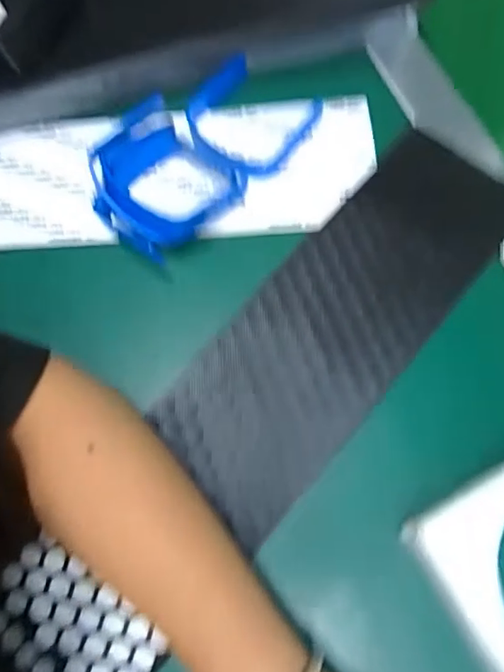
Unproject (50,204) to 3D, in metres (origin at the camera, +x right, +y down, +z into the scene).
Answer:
(-0.139, -0.091, 0.366)

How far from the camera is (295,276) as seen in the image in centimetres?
33.9

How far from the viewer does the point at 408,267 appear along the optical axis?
1.120 ft

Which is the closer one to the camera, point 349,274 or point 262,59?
point 349,274

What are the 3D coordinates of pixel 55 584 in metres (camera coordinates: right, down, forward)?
(-0.107, 0.136, 0.289)

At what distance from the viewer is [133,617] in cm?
28.4

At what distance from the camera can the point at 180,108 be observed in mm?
383

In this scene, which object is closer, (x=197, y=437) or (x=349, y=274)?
(x=197, y=437)

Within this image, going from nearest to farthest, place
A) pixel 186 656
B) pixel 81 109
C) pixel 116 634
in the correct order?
1. pixel 186 656
2. pixel 116 634
3. pixel 81 109

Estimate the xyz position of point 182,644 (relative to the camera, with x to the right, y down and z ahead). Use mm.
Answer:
(-32, 142, 243)

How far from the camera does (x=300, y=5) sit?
1.206ft

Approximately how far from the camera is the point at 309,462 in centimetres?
30.4

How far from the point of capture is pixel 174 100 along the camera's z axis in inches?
15.03

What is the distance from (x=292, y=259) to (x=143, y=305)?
0.341 feet

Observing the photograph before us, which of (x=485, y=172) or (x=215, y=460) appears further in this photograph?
(x=485, y=172)

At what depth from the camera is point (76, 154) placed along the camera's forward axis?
38.1cm

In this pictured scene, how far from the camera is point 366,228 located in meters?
0.352

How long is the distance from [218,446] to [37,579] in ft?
0.400

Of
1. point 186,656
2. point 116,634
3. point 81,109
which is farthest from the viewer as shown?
point 81,109

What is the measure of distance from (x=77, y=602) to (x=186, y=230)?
0.231m

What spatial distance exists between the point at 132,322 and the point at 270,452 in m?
0.128

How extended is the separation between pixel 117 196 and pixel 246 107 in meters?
0.120

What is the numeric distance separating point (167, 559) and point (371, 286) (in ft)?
0.662
